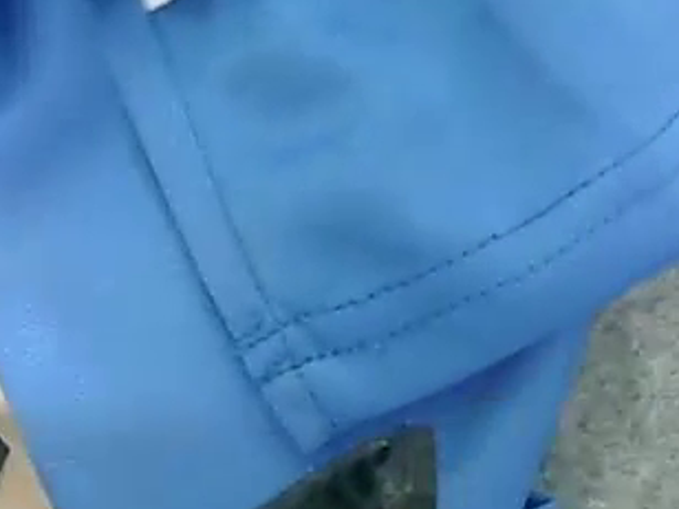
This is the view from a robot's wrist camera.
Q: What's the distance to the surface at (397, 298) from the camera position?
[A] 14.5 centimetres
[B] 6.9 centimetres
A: [A]
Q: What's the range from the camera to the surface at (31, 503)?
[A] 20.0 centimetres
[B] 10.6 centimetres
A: [A]
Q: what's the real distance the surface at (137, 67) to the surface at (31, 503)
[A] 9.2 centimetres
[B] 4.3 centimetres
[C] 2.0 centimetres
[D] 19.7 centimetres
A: [A]
